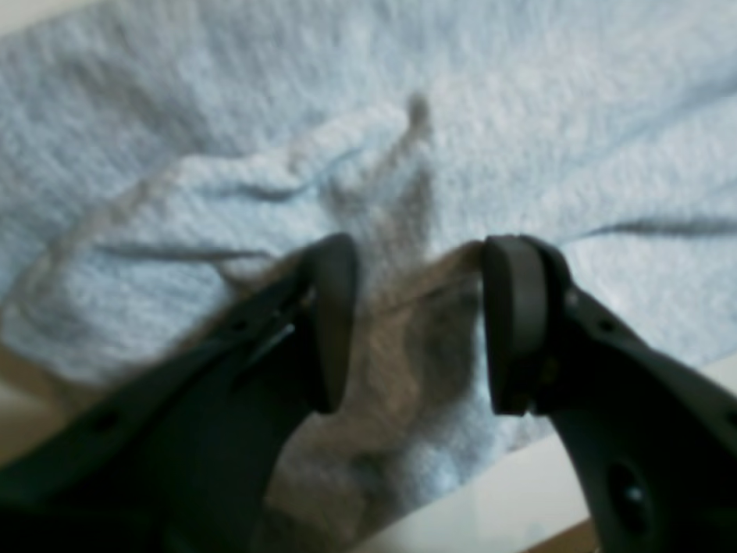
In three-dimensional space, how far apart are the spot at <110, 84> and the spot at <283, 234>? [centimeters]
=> That's roughly 4.7 cm.
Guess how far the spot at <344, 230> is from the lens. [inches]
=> Estimated at 4.3 in.
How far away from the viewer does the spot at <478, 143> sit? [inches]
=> Somewhere near 4.2 in.
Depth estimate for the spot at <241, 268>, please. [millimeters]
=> About 106 mm from the camera.
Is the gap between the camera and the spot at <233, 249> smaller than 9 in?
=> yes
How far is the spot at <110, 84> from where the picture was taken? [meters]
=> That's 0.100 m.
